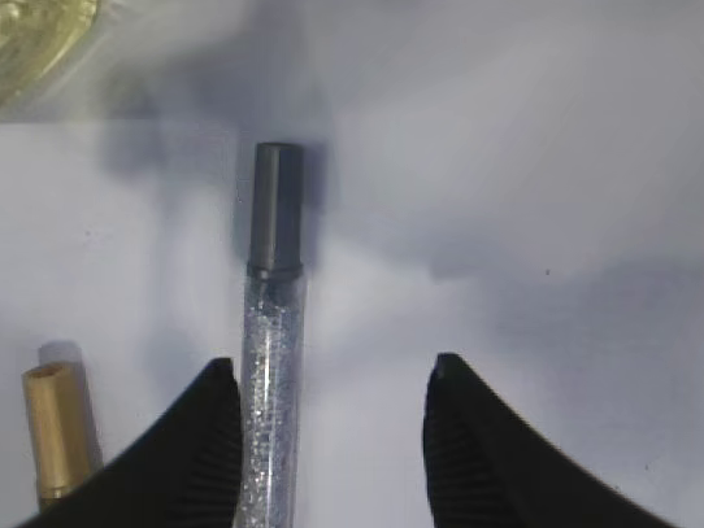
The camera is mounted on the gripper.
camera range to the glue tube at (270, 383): 0.164m
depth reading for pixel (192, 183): 0.161m
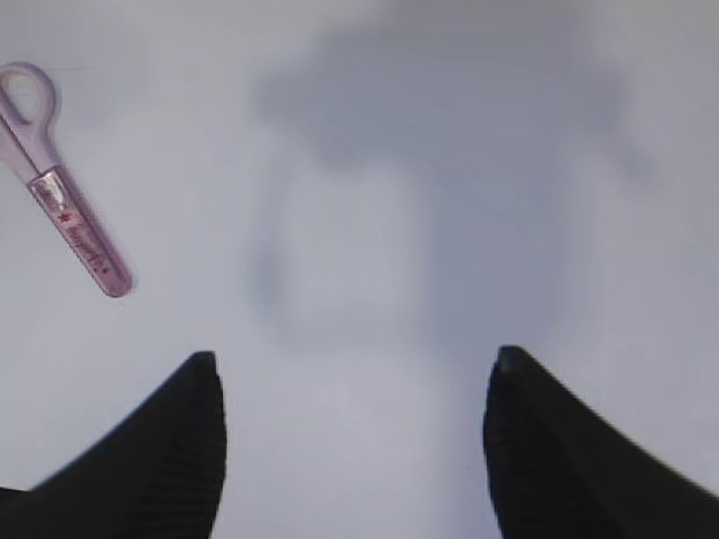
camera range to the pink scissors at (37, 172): 0.318m
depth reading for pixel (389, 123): 0.311m
